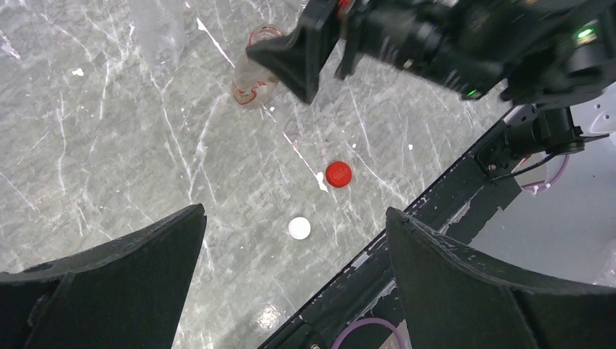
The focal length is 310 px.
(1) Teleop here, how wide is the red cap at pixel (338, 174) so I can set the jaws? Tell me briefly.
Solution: Side to side, the width of the red cap at pixel (338, 174) is about 1.6 in.
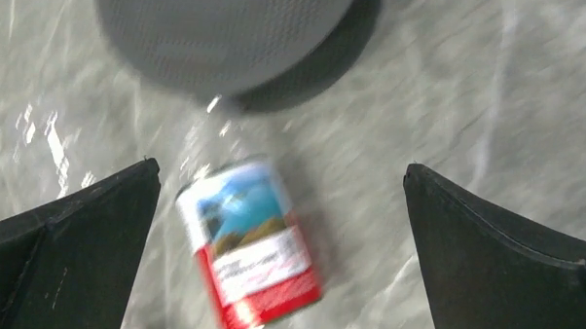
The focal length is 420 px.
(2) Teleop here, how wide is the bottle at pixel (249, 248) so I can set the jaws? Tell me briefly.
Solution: Side to side, the width of the bottle at pixel (249, 248) is about 2.6 in.
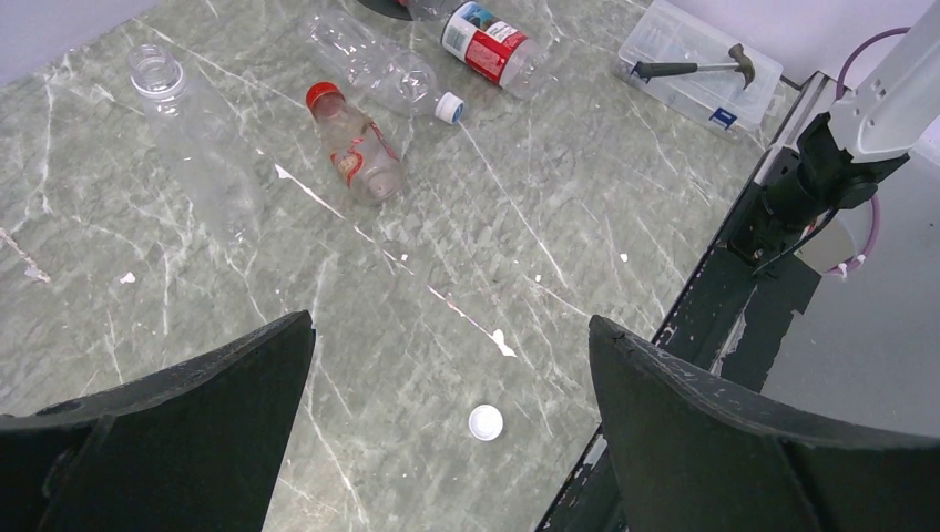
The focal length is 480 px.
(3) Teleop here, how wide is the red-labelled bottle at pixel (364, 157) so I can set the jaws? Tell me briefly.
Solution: Side to side, the width of the red-labelled bottle at pixel (364, 157) is about 2.2 in.
